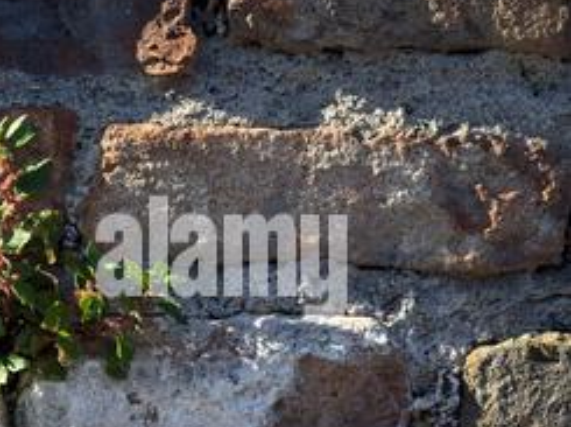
**What's the distance from my viewpoint to the brick near (x=236, y=402)?
1) 2.24 m
2) 3.47 m
3) 1.45 m**
3)

**Say how far the small plant near (x=26, y=271) is from the brick near (x=236, y=402).
1) 0.59 m
2) 0.27 m
3) 0.12 m**
3)

**Looking at this photo, what's the depth of the small plant near (x=26, y=271)?
1) 1.44 m
2) 2.60 m
3) 0.80 m
4) 4.68 m**
1)

**Checking: how far is the spot at (x=280, y=339) from my camera right now?
1) 1.45 m
2) 2.25 m**
1)

**Please compute the straight-line distance between the spot at (x=530, y=311) and the spot at (x=206, y=187).
1) 0.25 m
2) 0.17 m**
2)

**What's the z-distance of the spot at (x=224, y=192) from the camera?
1) 6.77 m
2) 1.45 m
3) 3.14 m**
2)

